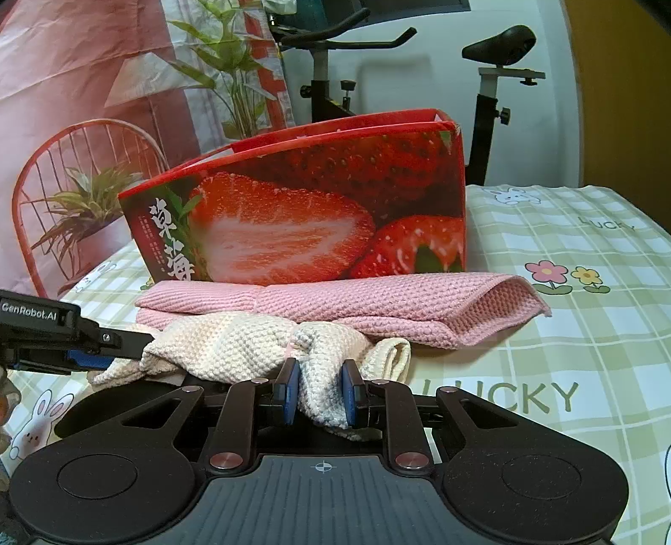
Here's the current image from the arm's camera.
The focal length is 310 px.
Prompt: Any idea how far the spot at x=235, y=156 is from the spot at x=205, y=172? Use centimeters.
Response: About 3.1 cm.

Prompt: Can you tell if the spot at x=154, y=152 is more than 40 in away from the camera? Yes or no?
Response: No.

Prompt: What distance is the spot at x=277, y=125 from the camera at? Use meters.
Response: About 0.954 m.

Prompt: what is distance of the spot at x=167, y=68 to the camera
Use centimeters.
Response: About 60.1 cm.

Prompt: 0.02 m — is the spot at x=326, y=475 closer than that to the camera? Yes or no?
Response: No.

